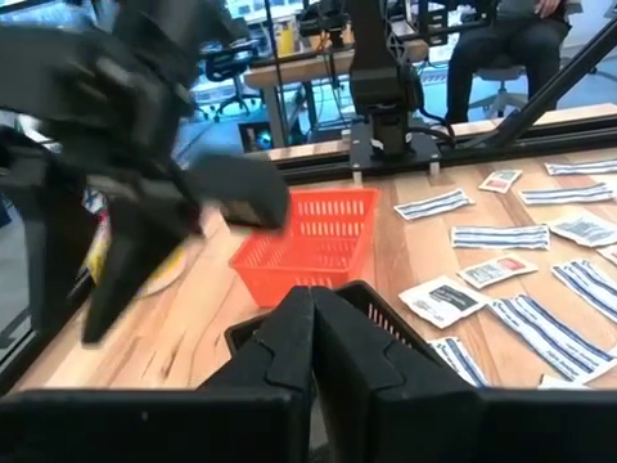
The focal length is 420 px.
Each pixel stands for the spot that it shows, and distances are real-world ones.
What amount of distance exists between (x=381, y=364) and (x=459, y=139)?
0.632m

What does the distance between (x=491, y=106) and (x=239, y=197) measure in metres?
3.039

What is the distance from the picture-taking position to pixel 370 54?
21.02 inches

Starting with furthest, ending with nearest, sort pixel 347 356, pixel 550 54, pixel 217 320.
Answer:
pixel 550 54 > pixel 217 320 > pixel 347 356

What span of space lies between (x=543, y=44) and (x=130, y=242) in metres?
2.520

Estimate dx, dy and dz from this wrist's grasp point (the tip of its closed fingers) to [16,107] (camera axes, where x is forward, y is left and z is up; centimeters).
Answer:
(3.1, 10.6, 6.5)

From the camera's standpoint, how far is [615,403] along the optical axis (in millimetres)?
37

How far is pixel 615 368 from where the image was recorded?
11.31 inches

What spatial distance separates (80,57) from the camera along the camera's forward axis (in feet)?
0.501

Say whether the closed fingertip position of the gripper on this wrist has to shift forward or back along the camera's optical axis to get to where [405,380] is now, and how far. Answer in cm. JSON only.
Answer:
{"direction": "back", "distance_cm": 4.9}

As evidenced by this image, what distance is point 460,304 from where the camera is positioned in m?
0.362

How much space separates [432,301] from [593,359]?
11.6 cm

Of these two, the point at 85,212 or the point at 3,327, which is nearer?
the point at 85,212

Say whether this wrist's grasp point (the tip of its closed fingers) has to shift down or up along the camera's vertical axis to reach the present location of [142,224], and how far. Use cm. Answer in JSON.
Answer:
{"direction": "up", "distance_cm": 2.3}

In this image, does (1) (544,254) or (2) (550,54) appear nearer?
(1) (544,254)

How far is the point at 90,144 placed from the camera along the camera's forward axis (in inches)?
7.27

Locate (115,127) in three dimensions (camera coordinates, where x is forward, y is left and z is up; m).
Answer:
(0.185, 0.089, 0.048)

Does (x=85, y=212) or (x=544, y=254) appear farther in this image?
(x=544, y=254)

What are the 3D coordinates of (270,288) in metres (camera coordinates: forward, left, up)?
(0.375, 0.035, -0.052)

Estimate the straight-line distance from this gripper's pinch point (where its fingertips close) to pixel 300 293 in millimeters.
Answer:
11

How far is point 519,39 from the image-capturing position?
2215mm

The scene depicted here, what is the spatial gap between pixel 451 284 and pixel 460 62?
230.7 cm

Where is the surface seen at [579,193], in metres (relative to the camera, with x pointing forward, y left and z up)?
(0.491, -0.302, 0.042)

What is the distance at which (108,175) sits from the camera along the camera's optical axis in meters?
0.189

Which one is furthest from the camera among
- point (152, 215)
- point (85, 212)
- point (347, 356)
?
point (85, 212)

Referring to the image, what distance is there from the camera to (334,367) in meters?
0.080

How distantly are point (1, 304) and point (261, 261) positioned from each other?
96.38 inches
